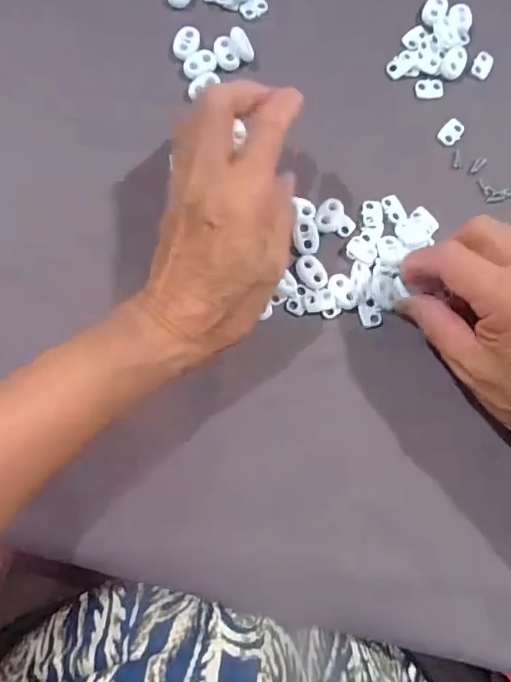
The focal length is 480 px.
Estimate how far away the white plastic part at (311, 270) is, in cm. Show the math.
Endpoints: (302, 256), (320, 289)
True size ≈ 2.3 cm
Size in the image = √((320 − 302)² + (289 − 256)²) = 38 px
Depth = focal length × true size / size in the image = 480 × 2.3 / 38 = 29.1 cm
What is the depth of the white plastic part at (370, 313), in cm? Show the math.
Endpoints: (370, 298), (370, 328)
True size ≈ 1.8 cm
Size in the image = 328 − 298 = 30 px
Depth = focal length × true size / size in the image = 480 × 1.8 / 30 = 28.8 cm
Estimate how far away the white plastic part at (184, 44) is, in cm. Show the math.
Endpoints: (184, 26), (184, 61)
True size ≈ 2.3 cm
Size in the image = 61 − 26 = 35 px
Depth = focal length × true size / size in the image = 480 × 2.3 / 35 = 31.5 cm
